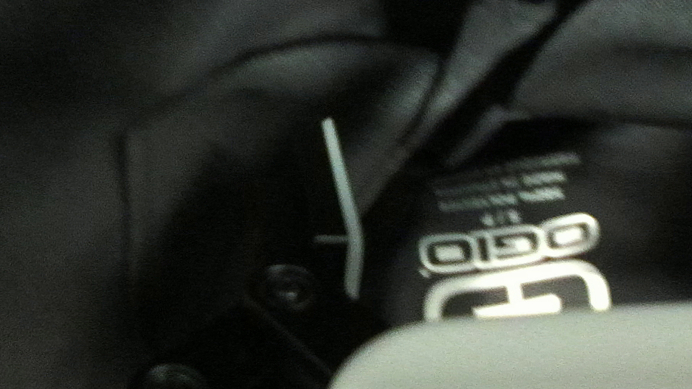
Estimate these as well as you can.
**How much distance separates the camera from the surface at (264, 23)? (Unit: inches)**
6.2 inches

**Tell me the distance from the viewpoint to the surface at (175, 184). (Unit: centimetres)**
16.1 centimetres

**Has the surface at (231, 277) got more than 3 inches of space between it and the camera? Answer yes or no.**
yes

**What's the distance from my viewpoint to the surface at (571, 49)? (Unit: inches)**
6.0 inches

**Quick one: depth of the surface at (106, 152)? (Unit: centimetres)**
15.9 centimetres

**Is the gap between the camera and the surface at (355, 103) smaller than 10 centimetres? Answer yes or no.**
no

